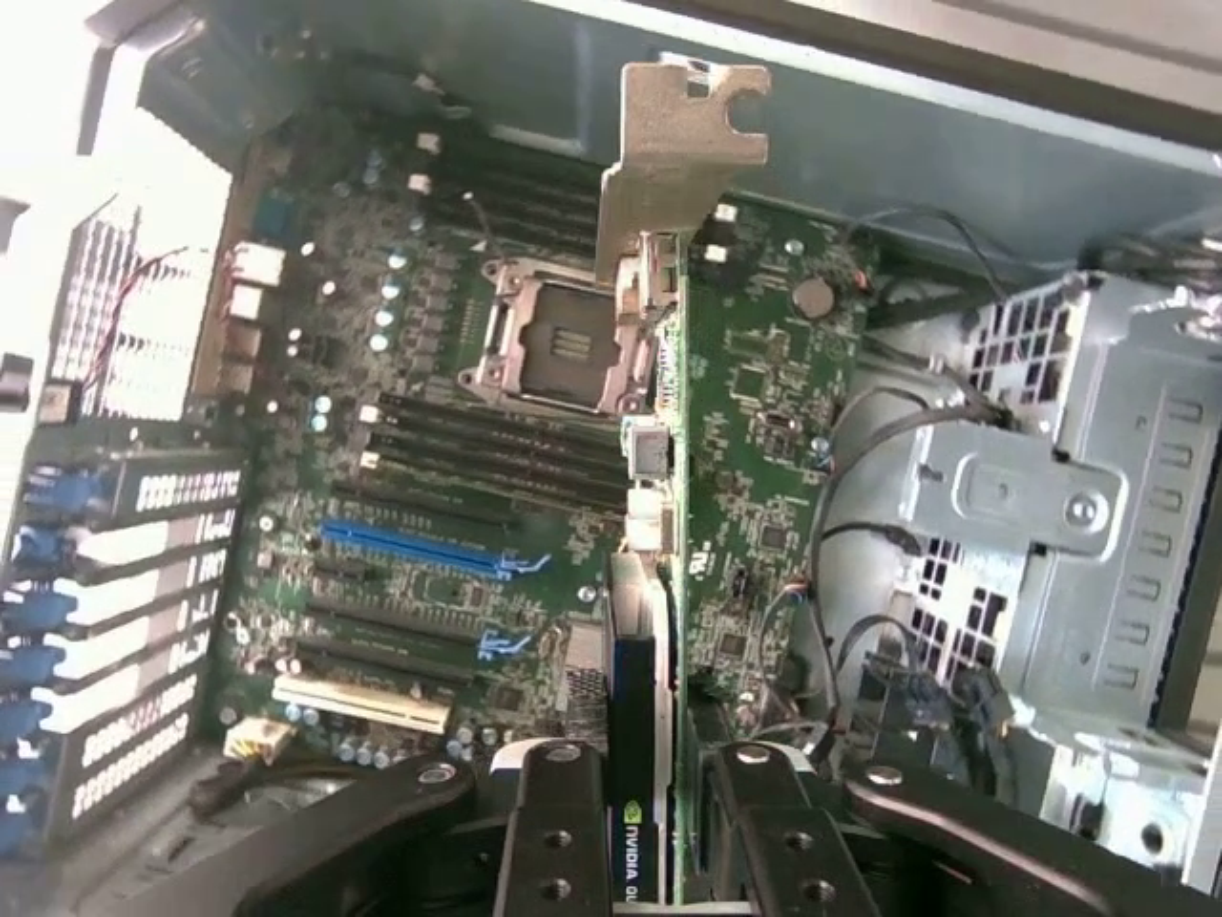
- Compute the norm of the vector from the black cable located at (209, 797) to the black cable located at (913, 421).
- Somewhere around 0.342 meters.
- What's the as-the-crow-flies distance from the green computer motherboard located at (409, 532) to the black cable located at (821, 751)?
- Just about 0.226 meters.
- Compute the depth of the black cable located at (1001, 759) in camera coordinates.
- Estimated at 0.304 meters.
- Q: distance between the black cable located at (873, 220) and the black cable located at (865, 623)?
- The distance is about 0.199 meters.
